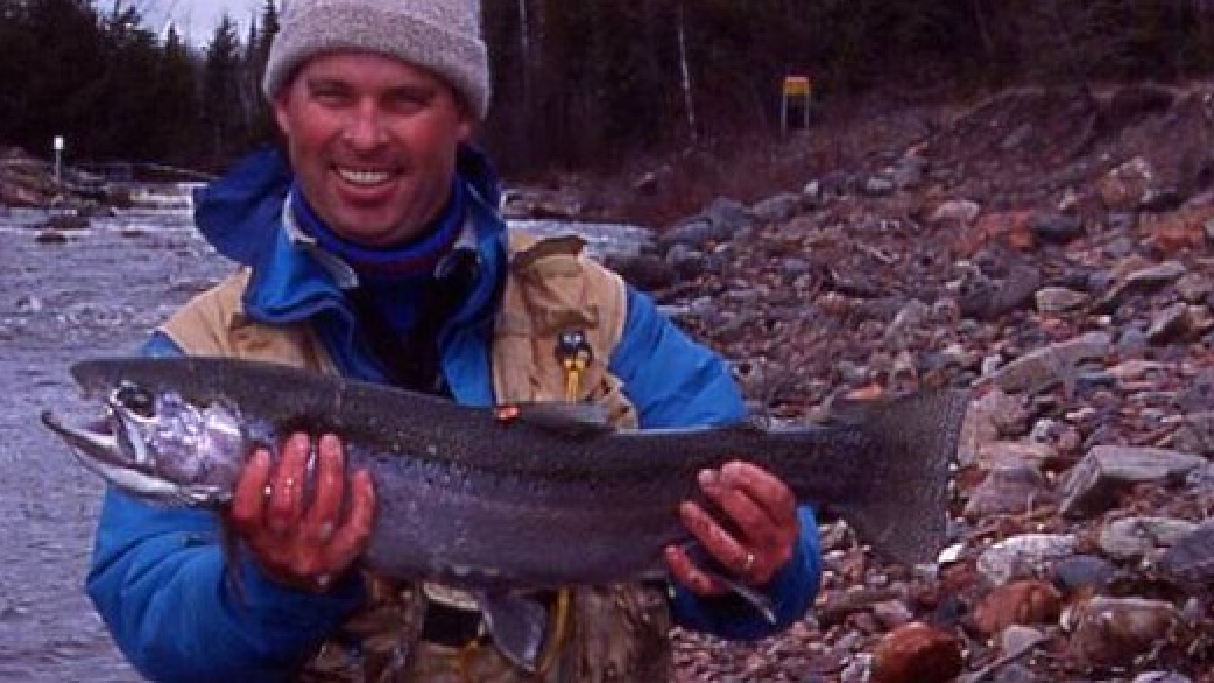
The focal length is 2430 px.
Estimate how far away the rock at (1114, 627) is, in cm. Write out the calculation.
Edge pixels: (1063, 620), (1180, 620)
Real span ≈ 29.7 cm
Span in the image = 1180 − 1063 = 117 px
Depth = focal length × real span ÷ span in the image = 2430 × 29.7 ÷ 117 = 616.8 cm
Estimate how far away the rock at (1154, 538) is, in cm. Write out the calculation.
Edge pixels: (1097, 533), (1200, 528)
Real span ≈ 29.5 cm
Span in the image = √((1200 − 1097)² + (533 − 528)²) = 103 px
Depth = focal length × real span ÷ span in the image = 2430 × 29.5 ÷ 103 = 696.0 cm
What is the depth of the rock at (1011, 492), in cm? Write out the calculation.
Edge pixels: (964, 499), (1049, 487)
Real span ≈ 29.7 cm
Span in the image = √((1049 − 964)² + (499 − 487)²) = 86 px
Depth = focal length × real span ÷ span in the image = 2430 × 29.7 ÷ 86 = 839.2 cm
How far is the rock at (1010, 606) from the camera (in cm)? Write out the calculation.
Edge pixels: (968, 617), (1064, 597)
Real span ≈ 27.5 cm
Span in the image = √((1064 − 968)² + (617 − 597)²) = 98 px
Depth = focal length × real span ÷ span in the image = 2430 × 27.5 ÷ 98 = 681.9 cm
